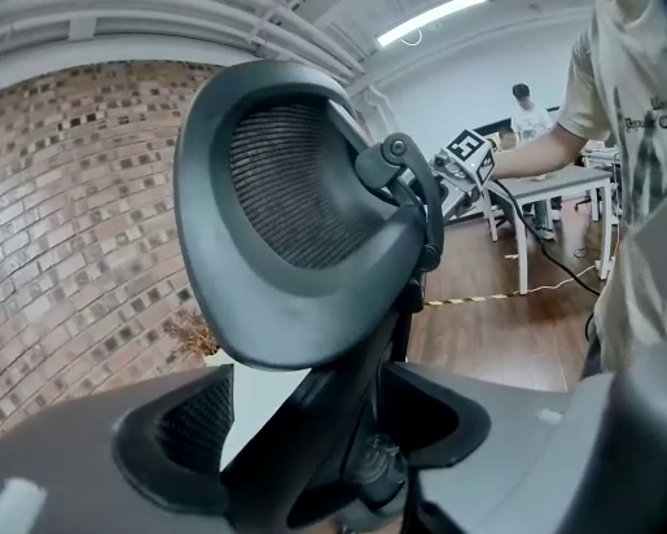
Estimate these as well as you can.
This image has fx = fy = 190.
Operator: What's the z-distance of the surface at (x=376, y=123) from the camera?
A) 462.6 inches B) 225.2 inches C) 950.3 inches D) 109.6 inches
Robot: D
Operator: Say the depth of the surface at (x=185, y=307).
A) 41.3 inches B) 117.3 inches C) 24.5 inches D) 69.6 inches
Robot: C
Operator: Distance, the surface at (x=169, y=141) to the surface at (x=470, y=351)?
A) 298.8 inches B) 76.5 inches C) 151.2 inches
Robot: B
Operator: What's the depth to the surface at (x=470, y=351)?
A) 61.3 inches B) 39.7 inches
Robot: B
